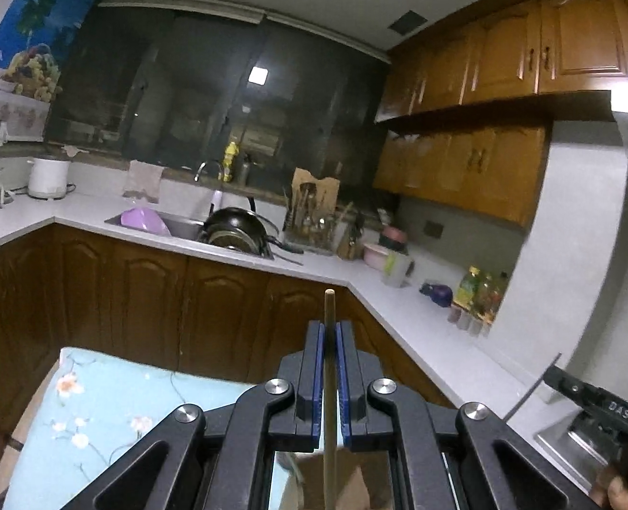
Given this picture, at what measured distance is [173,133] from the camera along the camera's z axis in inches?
62.47

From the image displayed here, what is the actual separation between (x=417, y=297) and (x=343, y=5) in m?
1.720

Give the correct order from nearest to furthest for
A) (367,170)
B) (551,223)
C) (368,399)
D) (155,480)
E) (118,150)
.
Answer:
(155,480) → (368,399) → (551,223) → (118,150) → (367,170)

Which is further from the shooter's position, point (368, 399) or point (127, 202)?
point (127, 202)

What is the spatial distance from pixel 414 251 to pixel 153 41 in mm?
2170

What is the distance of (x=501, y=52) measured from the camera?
858 mm

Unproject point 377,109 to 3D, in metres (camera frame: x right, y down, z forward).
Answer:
(0.443, -1.027, 1.933)

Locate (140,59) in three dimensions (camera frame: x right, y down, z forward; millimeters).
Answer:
(-1094, -1203, 1361)

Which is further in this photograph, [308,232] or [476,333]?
[308,232]

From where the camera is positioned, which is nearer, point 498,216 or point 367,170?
point 498,216

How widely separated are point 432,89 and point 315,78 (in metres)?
0.805

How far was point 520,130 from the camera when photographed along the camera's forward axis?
2.874ft

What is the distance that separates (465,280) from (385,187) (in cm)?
82.2

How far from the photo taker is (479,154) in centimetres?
110.8

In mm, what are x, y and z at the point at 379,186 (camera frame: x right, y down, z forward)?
(434, -460, 1965)

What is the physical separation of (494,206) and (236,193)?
4.521ft

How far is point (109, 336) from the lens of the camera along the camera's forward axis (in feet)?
3.346

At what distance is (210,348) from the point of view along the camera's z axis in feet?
3.836

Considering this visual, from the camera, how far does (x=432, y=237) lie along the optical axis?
1695 mm

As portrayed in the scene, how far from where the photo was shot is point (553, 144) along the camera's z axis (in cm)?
77.8

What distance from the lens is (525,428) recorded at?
0.489m

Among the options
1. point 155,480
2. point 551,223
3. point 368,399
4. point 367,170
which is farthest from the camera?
point 367,170

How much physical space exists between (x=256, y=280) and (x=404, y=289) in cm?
77.1
